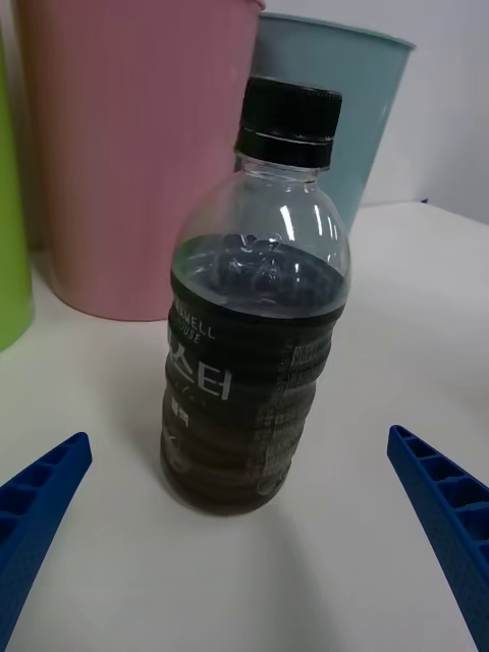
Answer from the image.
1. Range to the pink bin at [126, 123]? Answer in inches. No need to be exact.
Around 9 in.
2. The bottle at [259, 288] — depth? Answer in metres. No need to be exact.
Around 0.13 m.
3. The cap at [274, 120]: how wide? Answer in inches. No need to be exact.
Around 1 in.
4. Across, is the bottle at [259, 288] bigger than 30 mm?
Yep.
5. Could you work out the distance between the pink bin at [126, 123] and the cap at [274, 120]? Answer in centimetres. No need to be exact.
Around 16 cm.
